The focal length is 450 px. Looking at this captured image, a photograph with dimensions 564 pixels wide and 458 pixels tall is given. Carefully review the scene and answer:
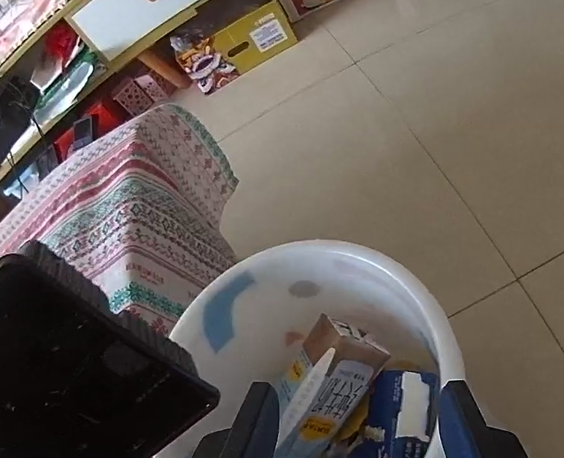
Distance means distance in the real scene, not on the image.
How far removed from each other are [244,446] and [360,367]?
0.731 feet

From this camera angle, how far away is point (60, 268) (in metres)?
0.154

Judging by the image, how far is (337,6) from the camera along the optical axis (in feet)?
3.537

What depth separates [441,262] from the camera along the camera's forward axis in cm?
55.6

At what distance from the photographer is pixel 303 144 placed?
0.812 metres

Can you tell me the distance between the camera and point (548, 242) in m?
0.495

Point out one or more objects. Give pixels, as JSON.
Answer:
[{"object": "dark blue carton", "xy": [387, 445]}]

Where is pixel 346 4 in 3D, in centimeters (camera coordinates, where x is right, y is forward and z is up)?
(14.4, 106.4, 59.0)

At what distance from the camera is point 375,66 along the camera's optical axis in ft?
2.800

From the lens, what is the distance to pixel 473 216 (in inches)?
22.35

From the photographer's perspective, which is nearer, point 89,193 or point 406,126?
point 89,193

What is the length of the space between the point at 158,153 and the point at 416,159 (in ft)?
1.287

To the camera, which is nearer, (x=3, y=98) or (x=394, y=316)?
(x=394, y=316)

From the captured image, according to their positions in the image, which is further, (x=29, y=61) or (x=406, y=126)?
(x=29, y=61)

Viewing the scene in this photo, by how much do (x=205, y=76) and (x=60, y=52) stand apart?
43.7 centimetres

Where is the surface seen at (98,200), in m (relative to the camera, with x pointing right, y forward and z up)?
(-0.184, 0.424, 0.031)

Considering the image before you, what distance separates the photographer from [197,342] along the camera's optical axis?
28.5cm

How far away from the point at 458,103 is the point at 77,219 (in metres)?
0.600
